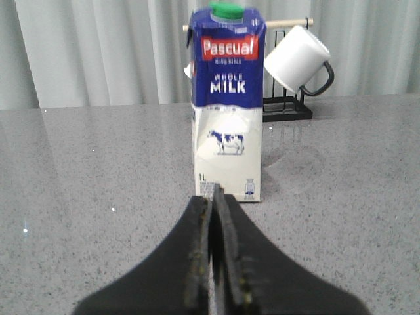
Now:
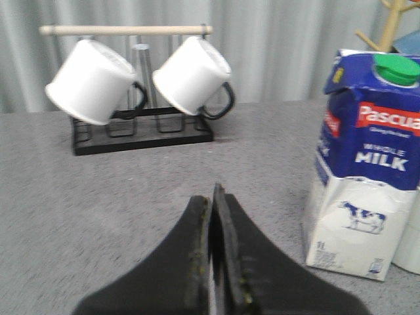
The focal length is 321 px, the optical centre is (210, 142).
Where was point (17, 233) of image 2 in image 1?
[165, 162]
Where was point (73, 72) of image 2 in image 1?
hidden
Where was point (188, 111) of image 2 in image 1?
[290, 88]
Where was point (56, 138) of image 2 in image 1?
[182, 117]
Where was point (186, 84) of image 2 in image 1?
[290, 63]
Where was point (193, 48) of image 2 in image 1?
[296, 33]
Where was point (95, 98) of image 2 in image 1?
hidden
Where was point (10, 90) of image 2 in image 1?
[147, 88]
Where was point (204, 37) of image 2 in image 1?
[306, 28]
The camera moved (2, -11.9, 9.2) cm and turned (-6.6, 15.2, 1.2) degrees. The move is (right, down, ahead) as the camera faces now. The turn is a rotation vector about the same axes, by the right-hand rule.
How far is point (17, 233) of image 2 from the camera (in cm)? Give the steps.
Match in image 1: (165, 162)
Lens distortion: small
Corrected for the turn = (165, 162) rotated by (6.6, -15.2, -1.2) degrees = (73, 127)
Parallax in y = 127 - 233 = -106 px
Pixels from centre = 127 - 142 = -15 px
Depth = (focal length × move down - pixels from centre × move ahead) / parallax = (321 × (-11.9) - (-15) × 9.2) / (-106) = (-3819.9 - (-138)) / (-106) = -3681.9 / (-106) = 34.7 cm
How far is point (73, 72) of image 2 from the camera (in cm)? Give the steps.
Match in image 1: hidden, so can't triangulate
Estimated depth ≈ 41.5 cm
